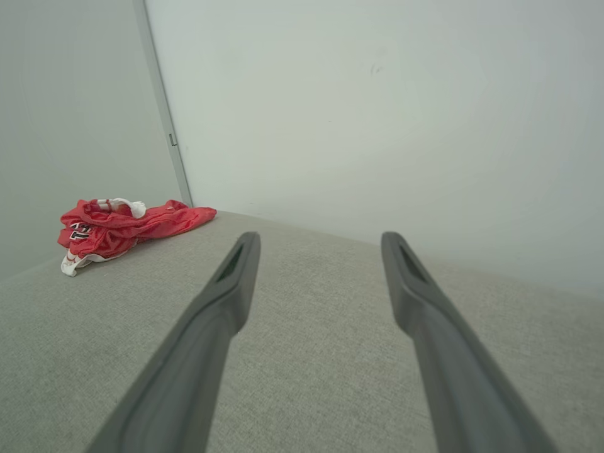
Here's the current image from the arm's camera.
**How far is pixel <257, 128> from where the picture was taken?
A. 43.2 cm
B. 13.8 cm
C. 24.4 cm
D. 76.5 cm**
D

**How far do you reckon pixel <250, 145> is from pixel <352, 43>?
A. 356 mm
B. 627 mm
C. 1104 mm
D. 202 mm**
A

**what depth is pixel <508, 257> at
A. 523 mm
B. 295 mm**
A

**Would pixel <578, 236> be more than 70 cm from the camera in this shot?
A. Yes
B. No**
B

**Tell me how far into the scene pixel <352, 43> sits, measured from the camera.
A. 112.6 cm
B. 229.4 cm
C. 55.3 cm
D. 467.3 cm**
C

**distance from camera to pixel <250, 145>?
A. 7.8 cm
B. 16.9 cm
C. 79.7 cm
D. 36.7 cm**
C

